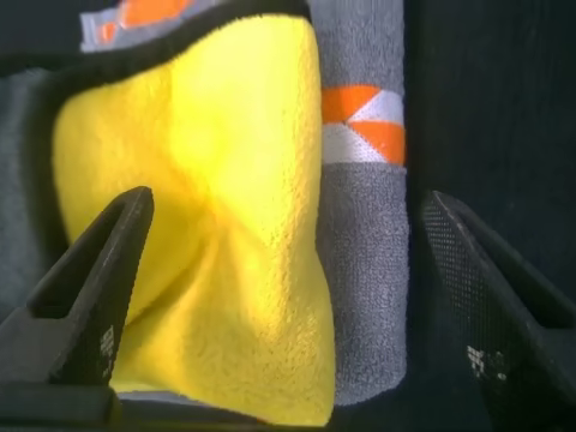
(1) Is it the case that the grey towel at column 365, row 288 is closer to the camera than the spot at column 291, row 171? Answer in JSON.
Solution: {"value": false}
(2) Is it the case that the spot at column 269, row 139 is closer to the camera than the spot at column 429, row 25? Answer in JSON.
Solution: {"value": true}
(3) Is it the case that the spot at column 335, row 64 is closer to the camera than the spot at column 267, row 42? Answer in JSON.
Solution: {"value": false}
